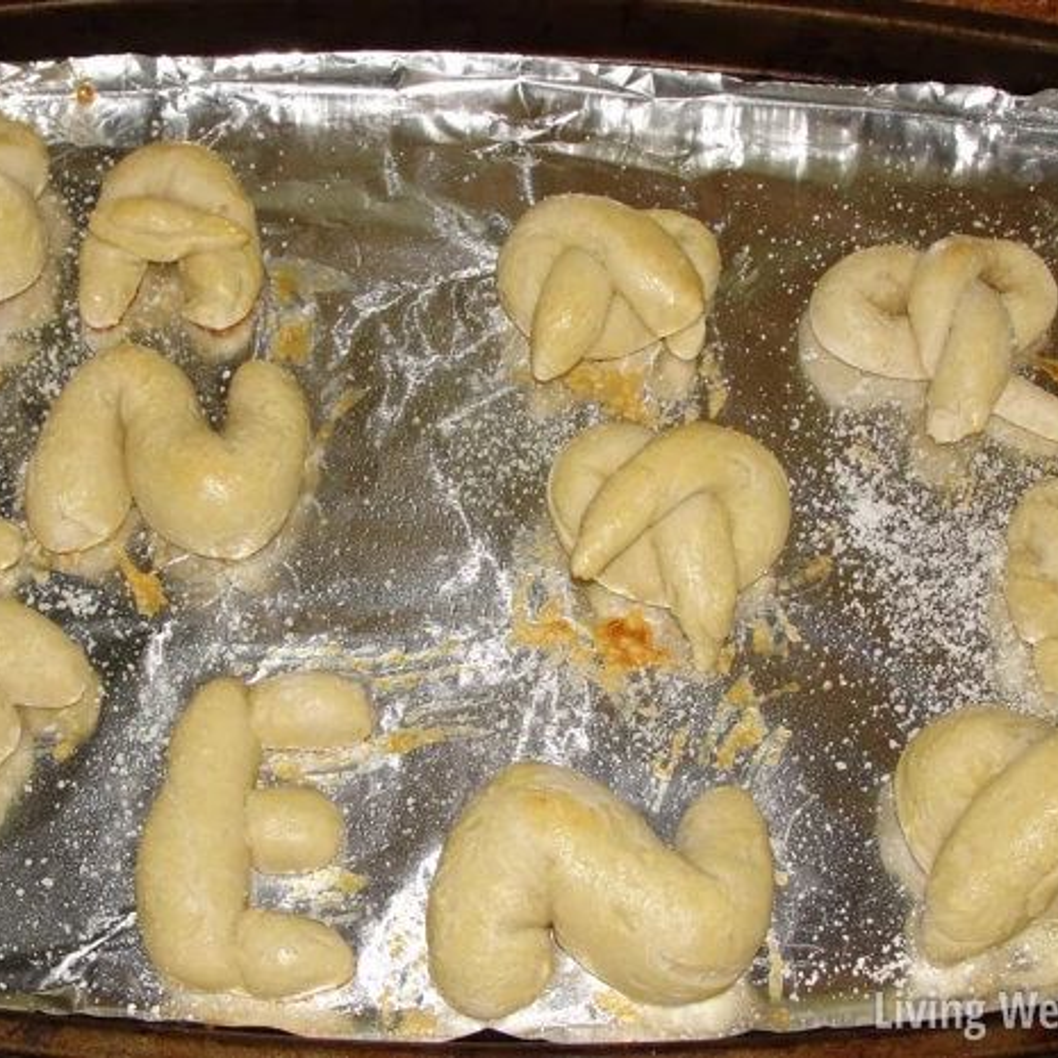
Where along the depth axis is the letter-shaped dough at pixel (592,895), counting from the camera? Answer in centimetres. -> Roughly 61.4 cm.
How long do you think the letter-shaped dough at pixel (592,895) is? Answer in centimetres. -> 10.0 cm end to end.
